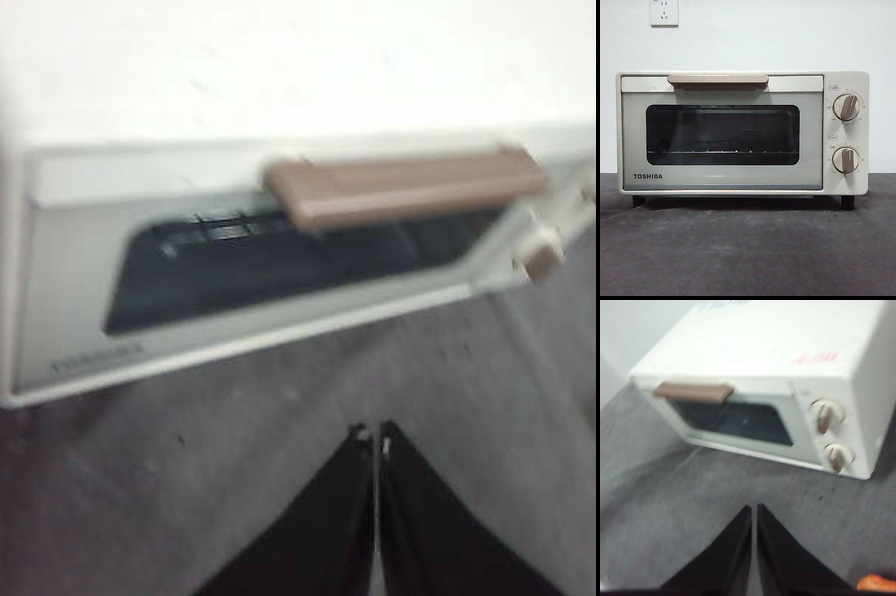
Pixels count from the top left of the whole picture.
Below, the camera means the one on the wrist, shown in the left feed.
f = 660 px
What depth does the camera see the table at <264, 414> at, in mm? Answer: Looks like 394 millimeters.
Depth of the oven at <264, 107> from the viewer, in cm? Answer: That's 23.0 centimeters.
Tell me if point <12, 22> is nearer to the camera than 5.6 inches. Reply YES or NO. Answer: NO
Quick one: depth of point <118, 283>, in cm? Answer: Roughly 27.8 centimeters.
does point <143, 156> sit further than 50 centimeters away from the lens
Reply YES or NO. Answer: NO
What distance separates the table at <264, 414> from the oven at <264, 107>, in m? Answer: 0.212 meters
